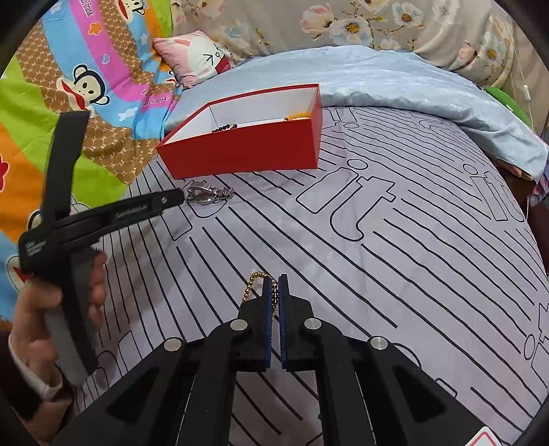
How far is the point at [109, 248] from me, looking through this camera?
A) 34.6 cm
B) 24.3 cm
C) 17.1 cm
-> B
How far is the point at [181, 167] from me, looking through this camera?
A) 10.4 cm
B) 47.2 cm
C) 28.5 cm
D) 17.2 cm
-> C
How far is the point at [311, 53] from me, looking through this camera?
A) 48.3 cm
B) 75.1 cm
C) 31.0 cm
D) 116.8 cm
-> B
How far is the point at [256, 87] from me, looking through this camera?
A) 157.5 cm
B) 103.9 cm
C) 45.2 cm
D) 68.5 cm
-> C
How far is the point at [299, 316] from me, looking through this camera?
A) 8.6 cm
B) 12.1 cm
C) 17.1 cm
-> A
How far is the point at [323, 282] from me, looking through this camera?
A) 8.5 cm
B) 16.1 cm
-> B
